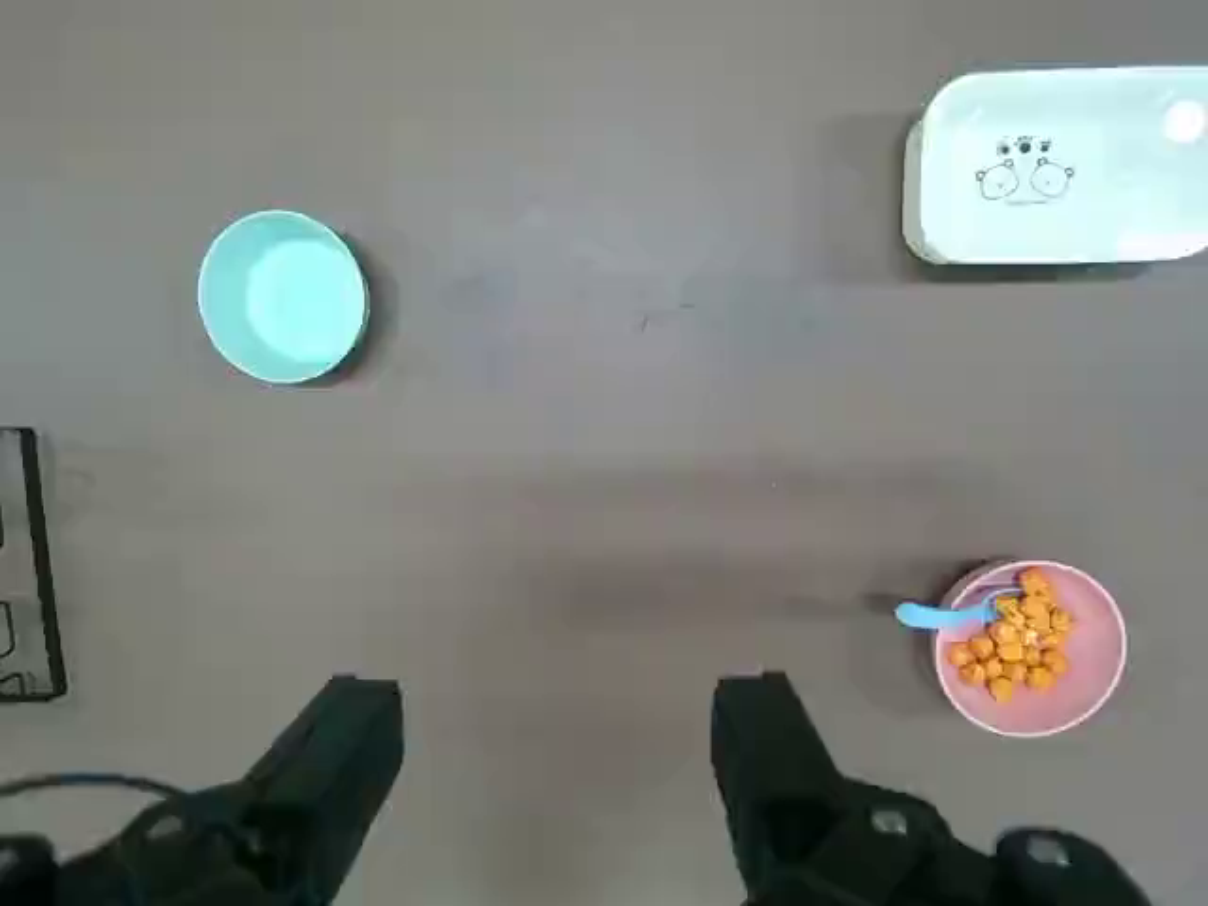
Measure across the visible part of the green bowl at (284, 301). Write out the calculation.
Physical size ≈ 12.0 cm
Edges: (283, 212), (283, 382)
Apparent size = 382 - 212 = 170 px
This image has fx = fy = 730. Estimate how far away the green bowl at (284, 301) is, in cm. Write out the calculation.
Distance = focal length × physical size / apparent size = 730 × 12.0 / 170 = 51.5 cm
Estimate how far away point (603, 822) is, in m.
0.613
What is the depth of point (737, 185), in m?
0.533
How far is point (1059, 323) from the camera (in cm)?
54.1
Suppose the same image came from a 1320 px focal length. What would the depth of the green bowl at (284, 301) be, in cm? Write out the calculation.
Distance = focal length × physical size / apparent size = 1320 × 12.0 / 170 = 93.2 cm
